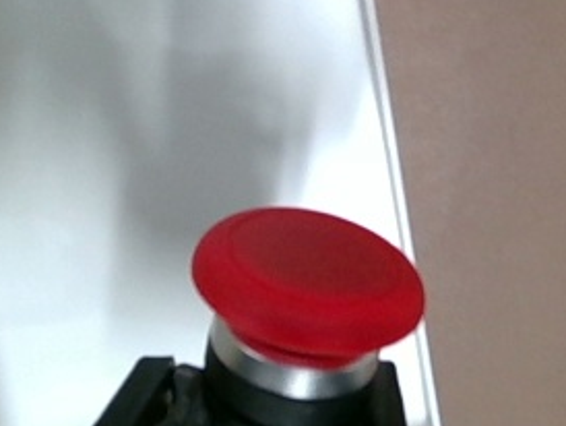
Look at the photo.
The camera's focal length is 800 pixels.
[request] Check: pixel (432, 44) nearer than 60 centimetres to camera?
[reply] yes
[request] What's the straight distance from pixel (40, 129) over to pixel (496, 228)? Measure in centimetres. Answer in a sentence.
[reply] I get 24.5 centimetres.
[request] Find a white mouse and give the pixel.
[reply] This image doesn't seem to have a white mouse in it.
